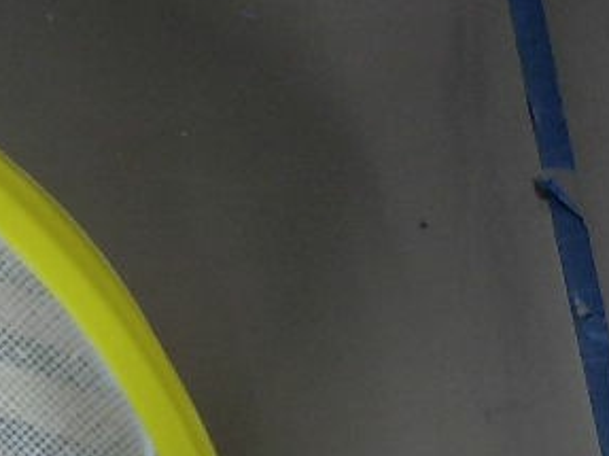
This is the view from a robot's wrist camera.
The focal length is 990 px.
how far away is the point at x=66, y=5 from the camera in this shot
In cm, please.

28.2 centimeters

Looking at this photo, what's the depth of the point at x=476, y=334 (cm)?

29.9 centimeters

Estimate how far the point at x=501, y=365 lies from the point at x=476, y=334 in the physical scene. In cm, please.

1.2 centimeters

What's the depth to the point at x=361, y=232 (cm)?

29.4 centimeters

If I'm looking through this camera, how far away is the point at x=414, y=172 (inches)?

11.7 inches

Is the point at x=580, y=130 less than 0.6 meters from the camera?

yes

